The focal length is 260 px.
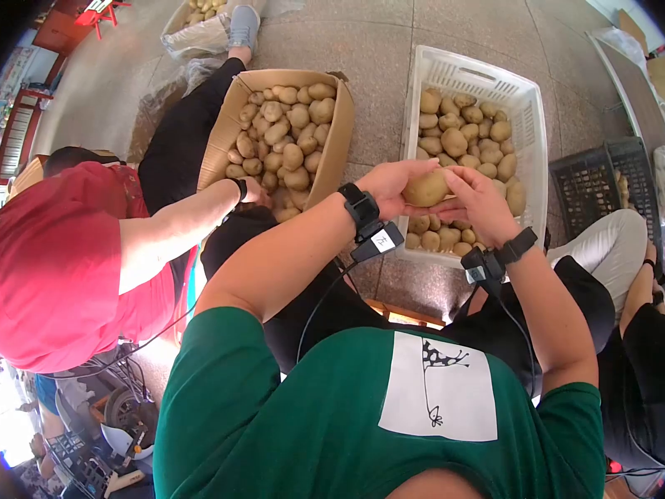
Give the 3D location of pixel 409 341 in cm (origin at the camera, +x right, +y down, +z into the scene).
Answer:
(8.9, 10.6, 27.2)

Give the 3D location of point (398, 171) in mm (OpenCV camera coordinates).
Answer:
(83, -100, 308)

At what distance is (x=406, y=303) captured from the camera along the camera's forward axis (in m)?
0.696

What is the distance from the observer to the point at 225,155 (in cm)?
63.4

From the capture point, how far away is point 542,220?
38.7cm

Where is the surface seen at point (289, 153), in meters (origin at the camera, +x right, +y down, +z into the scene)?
(-0.097, -0.215, 0.542)

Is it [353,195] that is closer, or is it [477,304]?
[353,195]

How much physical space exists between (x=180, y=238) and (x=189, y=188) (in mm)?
242

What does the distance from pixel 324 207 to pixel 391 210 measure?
0.096 m

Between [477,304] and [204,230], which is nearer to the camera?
[204,230]

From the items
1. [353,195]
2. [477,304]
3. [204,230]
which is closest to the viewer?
[353,195]

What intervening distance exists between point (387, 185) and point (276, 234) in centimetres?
14.8

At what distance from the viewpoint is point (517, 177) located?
477 millimetres

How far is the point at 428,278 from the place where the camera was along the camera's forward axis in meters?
0.689

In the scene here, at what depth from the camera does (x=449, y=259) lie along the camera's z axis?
0.426 m

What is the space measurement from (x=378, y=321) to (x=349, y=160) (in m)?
0.455

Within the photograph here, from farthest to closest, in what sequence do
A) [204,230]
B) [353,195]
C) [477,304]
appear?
[477,304] → [204,230] → [353,195]

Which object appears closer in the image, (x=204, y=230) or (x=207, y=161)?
(x=204, y=230)

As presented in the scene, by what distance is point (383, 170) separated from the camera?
0.306 meters

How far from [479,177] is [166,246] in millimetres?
475

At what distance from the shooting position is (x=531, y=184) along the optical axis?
426mm

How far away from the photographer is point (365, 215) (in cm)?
30.6

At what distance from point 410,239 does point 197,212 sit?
0.398 metres
